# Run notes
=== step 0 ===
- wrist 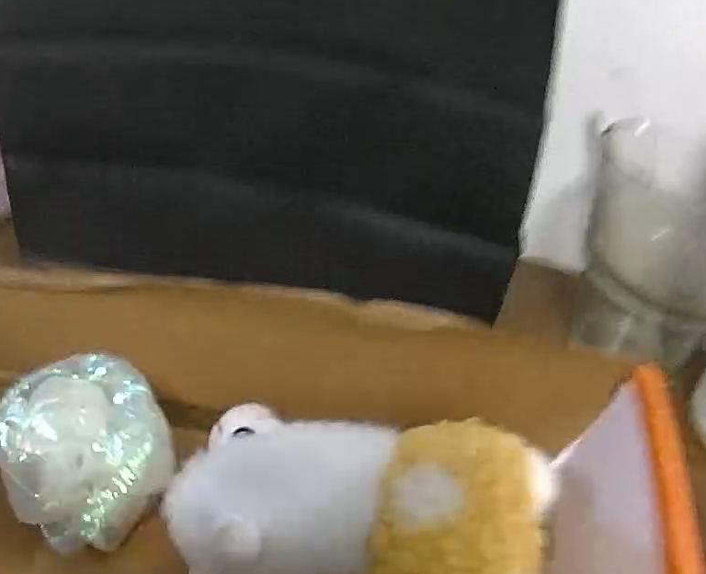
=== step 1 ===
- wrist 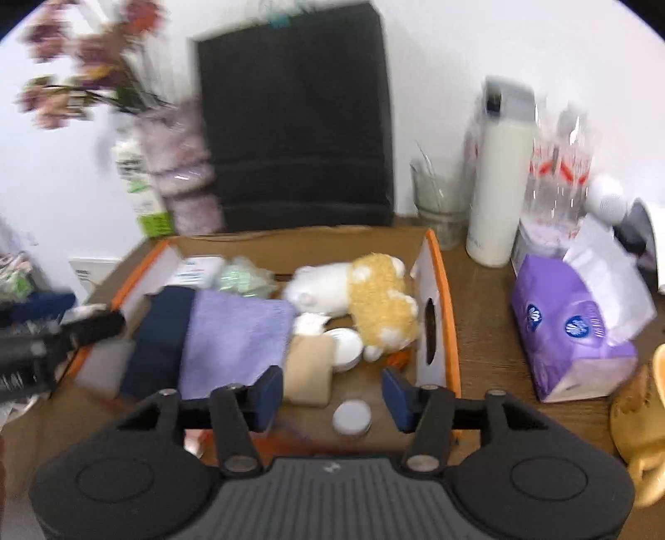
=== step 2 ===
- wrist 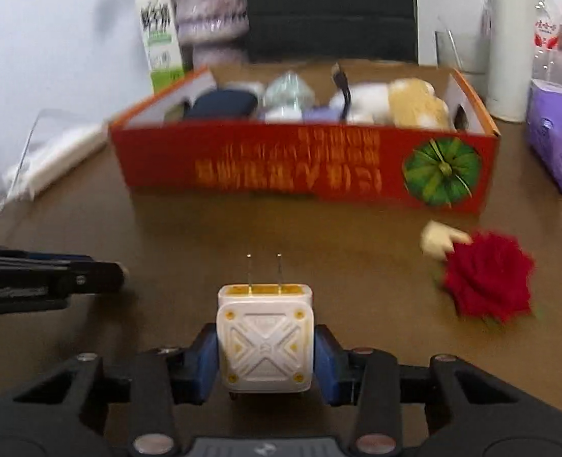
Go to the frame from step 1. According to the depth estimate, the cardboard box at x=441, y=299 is 23.6 centimetres from the camera.
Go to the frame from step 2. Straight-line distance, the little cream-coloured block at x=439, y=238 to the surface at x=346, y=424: 13.6 centimetres.
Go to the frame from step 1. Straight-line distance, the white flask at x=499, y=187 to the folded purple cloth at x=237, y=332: 31.2 centimetres.
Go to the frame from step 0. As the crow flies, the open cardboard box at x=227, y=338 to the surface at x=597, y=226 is 17.6 centimetres.
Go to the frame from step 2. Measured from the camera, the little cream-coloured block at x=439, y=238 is 23.3 centimetres away.
